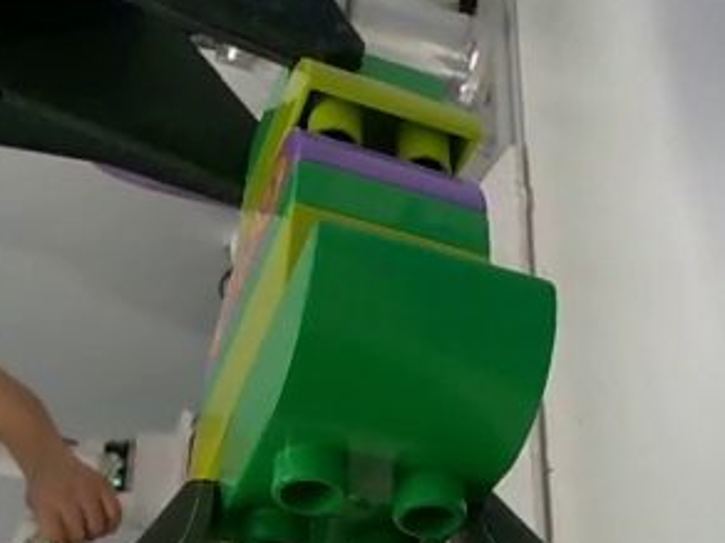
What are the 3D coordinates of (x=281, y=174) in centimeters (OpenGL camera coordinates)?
(-1.2, 1.5, -15.2)

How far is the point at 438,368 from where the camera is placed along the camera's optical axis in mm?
115

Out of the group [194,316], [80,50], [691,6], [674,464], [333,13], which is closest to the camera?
[333,13]

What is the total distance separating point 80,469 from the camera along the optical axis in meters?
1.127

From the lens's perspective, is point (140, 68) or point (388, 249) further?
point (140, 68)

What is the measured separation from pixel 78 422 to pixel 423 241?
203.1cm

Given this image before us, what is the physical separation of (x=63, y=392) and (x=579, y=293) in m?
1.695

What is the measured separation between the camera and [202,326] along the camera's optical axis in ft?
5.649

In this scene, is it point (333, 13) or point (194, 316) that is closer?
point (333, 13)

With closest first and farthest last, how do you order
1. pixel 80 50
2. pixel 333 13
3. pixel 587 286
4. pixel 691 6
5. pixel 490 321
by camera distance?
pixel 490 321, pixel 333 13, pixel 80 50, pixel 691 6, pixel 587 286

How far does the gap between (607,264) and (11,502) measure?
2.973ft

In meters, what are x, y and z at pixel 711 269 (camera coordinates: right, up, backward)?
(0.115, 0.000, -0.325)

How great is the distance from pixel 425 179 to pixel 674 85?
246 millimetres

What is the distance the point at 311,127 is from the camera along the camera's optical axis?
6.38 inches

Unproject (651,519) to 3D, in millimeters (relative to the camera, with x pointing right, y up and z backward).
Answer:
(99, -85, -328)

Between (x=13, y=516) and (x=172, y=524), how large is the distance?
3.511 ft

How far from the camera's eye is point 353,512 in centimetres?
12.4

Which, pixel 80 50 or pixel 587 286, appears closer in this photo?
pixel 80 50

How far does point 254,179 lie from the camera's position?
189mm

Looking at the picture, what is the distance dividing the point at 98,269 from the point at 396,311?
1505mm

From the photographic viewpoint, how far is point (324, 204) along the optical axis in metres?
0.138

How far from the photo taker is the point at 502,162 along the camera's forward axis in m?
0.493

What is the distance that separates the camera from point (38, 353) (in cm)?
179.6
